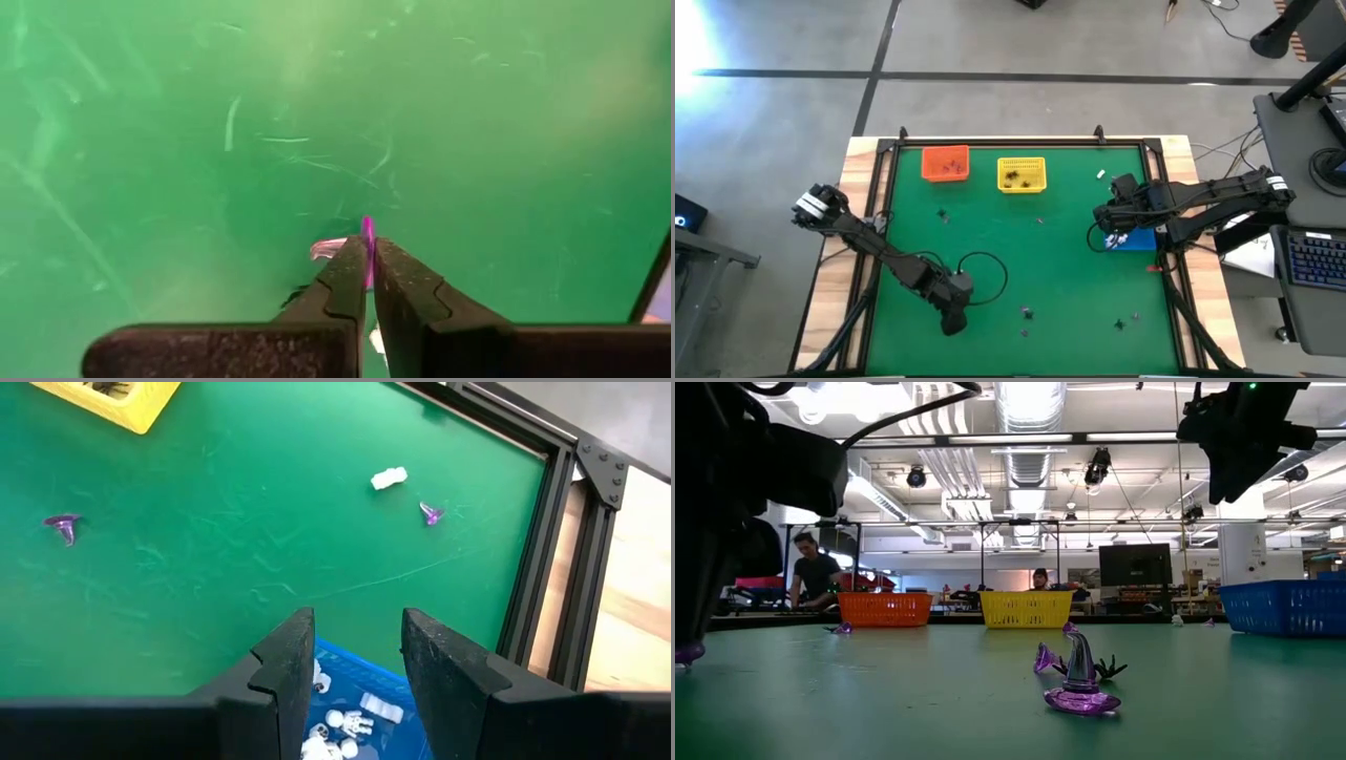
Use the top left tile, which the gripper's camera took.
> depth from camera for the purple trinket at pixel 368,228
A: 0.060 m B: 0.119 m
B
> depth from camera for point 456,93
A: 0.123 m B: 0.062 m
A
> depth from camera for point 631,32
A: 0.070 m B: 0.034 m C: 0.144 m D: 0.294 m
C
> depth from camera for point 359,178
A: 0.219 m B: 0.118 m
B
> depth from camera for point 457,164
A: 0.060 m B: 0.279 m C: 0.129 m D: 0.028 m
C
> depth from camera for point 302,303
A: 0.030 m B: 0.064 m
B
